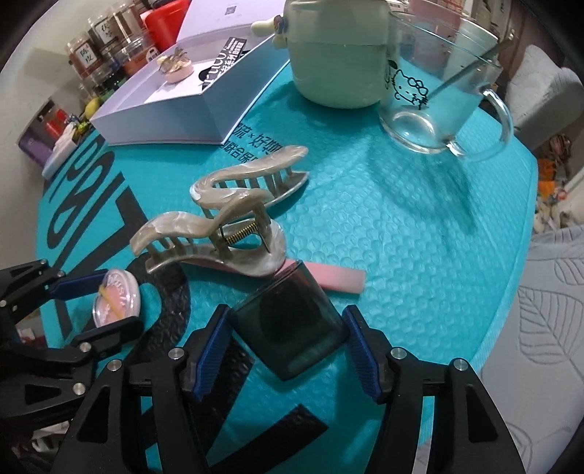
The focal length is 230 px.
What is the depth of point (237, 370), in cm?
12.0
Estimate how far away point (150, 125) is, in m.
0.176
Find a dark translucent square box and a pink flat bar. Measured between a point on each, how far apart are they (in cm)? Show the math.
Dark translucent square box: at (288, 335), depth ≈ 10.3 cm
Pink flat bar: at (339, 279), depth ≈ 12.1 cm
Offset in the image plane ≈ 3.8 cm
Depth offset = 12.1 - 10.3 = 1.8 cm
Straight-line distance = √(offset in the image plane² + depth offset²) = √(3.8² + 1.8²) = 4.2 cm
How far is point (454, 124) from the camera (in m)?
0.112
